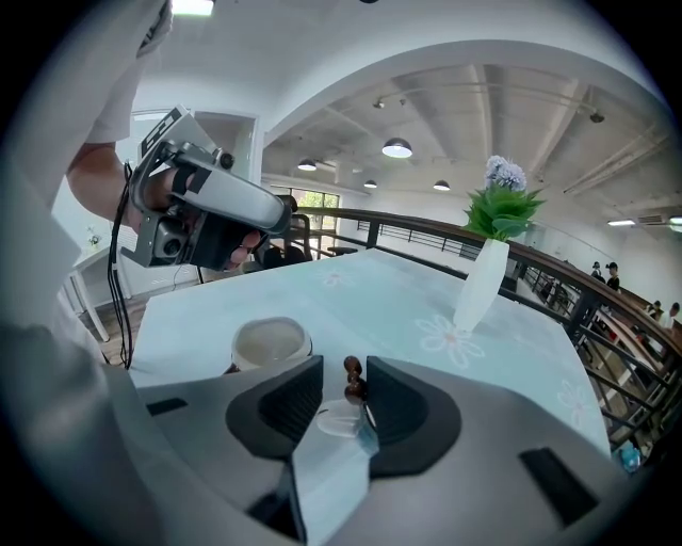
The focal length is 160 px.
**Question:** Let me know the depth of the spot at (415, 265). Measure in cm.
**Answer:** 76.5 centimeters.

**Question:** Please give distance of the spot at (395, 299) from the spot at (342, 126). Measure in cm.
**Answer:** 465.2 centimeters.

**Question:** How far would I have to move to get from the upright spoon near (354, 380) to the spot at (203, 308) in a straight line (cm)?
**Answer:** 37.4 centimeters.

**Question:** Find the depth of the upright spoon near (354, 380). Measure in cm.
**Answer:** 9.8 centimeters.

**Question:** Length of the straight line joining the spot at (415, 265) and the spot at (434, 137) (cm)?
**Answer:** 455.4 centimeters.

**Question:** Where along the depth axis is the spot at (203, 308), counting from the camera (cm)?
**Answer:** 29.0 centimeters.

